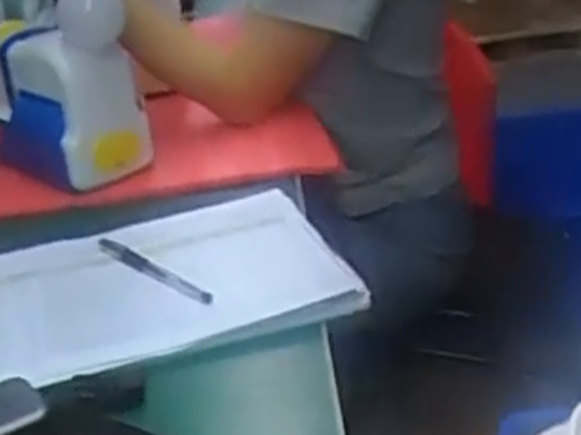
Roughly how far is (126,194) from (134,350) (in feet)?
0.835

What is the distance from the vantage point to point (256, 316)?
706mm

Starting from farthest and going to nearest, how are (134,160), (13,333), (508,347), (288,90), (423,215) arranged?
(508,347), (423,215), (288,90), (134,160), (13,333)

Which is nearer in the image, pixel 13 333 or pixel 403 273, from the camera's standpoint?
pixel 13 333

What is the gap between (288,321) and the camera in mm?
697

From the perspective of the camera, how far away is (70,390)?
62.0cm

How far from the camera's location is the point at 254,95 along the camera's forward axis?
1.095 metres

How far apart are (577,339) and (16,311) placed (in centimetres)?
106.7

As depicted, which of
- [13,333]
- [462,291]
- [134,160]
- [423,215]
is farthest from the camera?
[462,291]

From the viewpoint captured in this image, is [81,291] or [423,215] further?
[423,215]

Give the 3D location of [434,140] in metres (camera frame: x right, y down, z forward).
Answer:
(0.183, -0.098, 1.220)

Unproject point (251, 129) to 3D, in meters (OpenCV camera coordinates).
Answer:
(-0.043, -0.097, 1.063)

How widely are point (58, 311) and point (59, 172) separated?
20.7cm

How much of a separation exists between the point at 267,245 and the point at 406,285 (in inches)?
20.04

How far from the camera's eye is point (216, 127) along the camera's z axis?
1.049 meters

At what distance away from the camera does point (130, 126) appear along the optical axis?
91.0cm

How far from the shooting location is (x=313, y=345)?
69.0cm

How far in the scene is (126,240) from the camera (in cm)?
81.1

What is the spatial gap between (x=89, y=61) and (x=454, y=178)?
23.47 inches

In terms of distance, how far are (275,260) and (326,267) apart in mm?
41

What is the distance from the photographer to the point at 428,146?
3.982 feet

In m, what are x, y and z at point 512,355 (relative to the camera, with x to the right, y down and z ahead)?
(0.353, 0.219, 1.509)

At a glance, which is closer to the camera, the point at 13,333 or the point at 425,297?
the point at 13,333
